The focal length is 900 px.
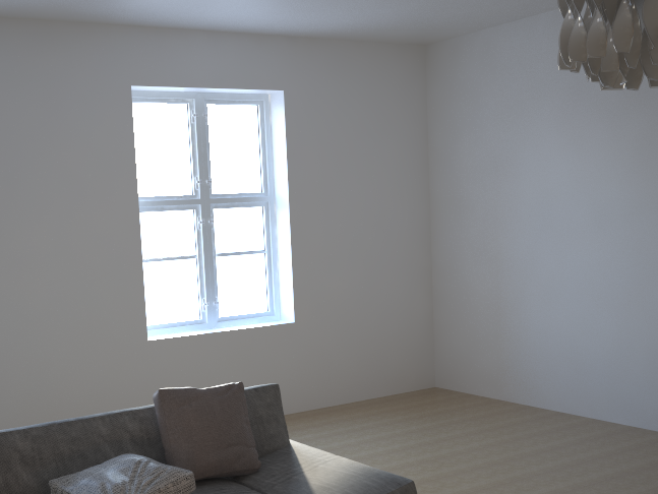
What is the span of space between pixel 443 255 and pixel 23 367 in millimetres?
3478

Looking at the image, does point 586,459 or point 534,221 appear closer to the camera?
point 586,459

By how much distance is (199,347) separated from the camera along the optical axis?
6297 millimetres

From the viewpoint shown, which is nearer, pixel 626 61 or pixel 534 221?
pixel 626 61

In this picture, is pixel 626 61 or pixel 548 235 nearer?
pixel 626 61

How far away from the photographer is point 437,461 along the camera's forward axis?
209 inches

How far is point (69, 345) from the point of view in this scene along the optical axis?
5.75 meters

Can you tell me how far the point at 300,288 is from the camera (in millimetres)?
6790

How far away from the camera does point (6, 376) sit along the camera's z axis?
5.51 metres

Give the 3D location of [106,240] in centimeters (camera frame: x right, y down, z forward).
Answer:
(-147, -5, 590)

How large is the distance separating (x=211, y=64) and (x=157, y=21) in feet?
1.79

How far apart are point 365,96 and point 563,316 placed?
2.25 meters

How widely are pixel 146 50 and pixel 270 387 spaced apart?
2992 millimetres

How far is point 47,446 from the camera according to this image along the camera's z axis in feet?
11.0

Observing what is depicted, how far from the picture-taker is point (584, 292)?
20.7 ft

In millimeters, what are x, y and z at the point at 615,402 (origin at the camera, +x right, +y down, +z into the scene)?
(1911, 1041, 6125)

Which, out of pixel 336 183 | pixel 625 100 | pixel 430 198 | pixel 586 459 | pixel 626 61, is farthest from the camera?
pixel 430 198

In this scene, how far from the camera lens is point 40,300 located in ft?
18.5

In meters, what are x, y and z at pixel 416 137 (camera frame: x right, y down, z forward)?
(0.70, -0.87, 7.43)

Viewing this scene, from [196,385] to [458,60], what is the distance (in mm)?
3208

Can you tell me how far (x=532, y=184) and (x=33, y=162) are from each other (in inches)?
136

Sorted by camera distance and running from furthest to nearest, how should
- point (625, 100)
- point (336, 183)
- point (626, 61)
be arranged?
point (336, 183) > point (625, 100) > point (626, 61)

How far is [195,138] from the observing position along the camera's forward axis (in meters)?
6.52
